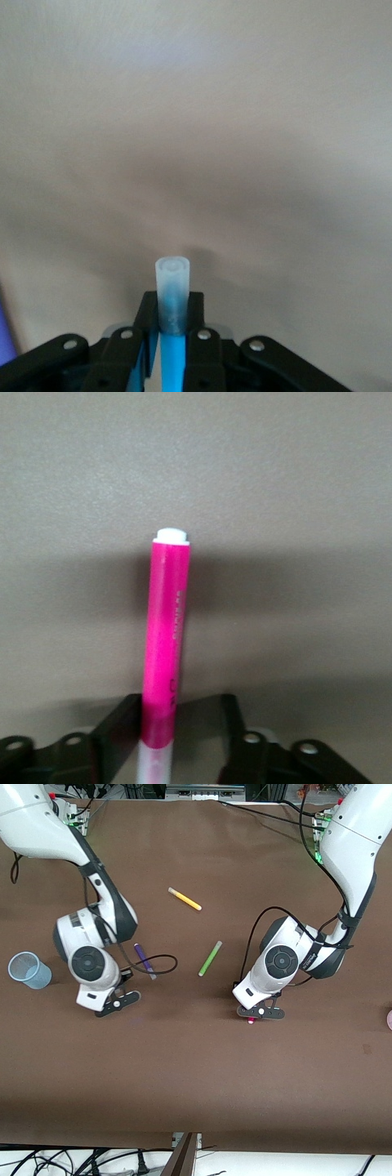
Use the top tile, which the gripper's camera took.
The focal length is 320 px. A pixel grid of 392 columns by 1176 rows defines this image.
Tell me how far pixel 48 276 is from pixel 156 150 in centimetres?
10.2

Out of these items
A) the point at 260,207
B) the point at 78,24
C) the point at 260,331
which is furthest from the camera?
the point at 260,331

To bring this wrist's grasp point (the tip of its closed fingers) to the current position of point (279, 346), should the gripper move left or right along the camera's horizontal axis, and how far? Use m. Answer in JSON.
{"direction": "right", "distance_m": 0.040}

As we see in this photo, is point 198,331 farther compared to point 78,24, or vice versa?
point 78,24

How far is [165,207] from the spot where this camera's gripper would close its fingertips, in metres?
0.055

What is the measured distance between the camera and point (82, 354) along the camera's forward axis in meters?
0.108

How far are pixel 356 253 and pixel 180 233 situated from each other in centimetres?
10.5

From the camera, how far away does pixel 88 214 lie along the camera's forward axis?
175mm

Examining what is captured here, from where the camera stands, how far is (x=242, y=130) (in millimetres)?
161

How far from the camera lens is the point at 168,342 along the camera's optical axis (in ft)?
0.475

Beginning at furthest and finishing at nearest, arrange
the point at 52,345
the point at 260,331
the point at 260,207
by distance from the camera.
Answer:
the point at 260,331 → the point at 260,207 → the point at 52,345

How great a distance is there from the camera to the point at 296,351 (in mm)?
209

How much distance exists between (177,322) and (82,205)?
0.081 meters

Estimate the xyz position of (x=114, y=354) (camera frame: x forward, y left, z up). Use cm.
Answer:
(10.6, 2.7, -5.3)

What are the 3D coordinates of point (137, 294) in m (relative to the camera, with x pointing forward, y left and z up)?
(0.193, 0.036, -0.060)

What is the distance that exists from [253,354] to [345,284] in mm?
114

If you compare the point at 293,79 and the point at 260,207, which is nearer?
the point at 293,79

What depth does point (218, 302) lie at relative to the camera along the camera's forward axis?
195mm

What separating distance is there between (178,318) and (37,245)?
9.6 cm

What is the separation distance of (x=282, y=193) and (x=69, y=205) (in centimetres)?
11.7

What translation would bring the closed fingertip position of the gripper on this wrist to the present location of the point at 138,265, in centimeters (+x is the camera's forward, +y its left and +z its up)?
(2.3, 2.3, 1.9)

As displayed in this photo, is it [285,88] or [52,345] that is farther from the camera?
[285,88]

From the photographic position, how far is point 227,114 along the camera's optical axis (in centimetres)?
15.8

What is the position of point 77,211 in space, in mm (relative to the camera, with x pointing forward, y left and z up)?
(175, 65, -8)

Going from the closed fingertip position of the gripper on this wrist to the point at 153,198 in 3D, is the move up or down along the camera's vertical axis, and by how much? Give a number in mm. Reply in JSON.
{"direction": "up", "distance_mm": 59}

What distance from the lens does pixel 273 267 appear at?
0.188m

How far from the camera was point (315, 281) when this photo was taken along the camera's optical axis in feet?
0.628
